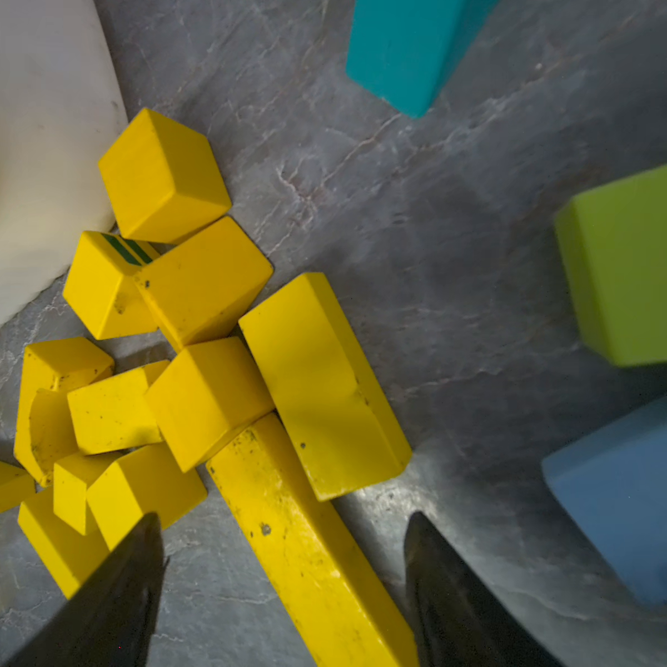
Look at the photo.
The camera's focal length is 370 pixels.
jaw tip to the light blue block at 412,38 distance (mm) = 122
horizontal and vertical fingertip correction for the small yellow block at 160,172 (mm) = 39 left; 75 up
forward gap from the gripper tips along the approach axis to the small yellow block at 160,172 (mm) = 64
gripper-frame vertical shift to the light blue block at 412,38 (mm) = 106 up
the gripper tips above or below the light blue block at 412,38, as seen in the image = below
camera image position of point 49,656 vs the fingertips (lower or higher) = lower
